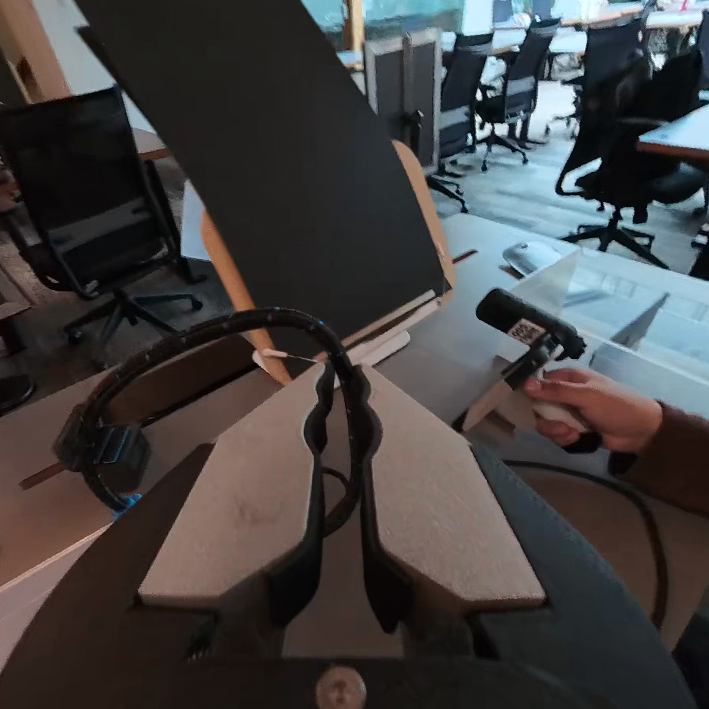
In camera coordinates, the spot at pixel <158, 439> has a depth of 0.546 m.
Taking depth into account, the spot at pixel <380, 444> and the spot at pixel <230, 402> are 0.541 m apart.
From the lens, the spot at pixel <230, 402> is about 0.598 m away.
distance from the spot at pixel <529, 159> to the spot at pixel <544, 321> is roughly 4.279 m
